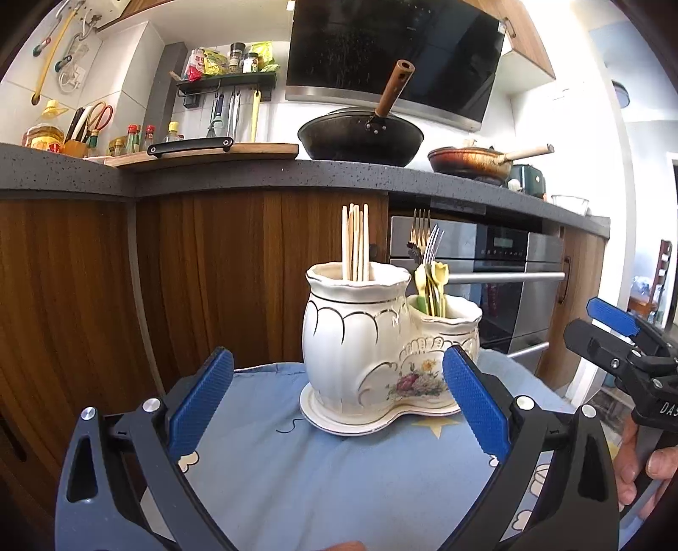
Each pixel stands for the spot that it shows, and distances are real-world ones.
Going straight from pixel (203, 342) to pixel (374, 234) covers 372 mm.
A straight line from pixel (355, 268) to pixel (302, 82) would be 912 mm long.
As the crow flies, pixel (324, 478) to pixel (117, 240) is 451 mm.
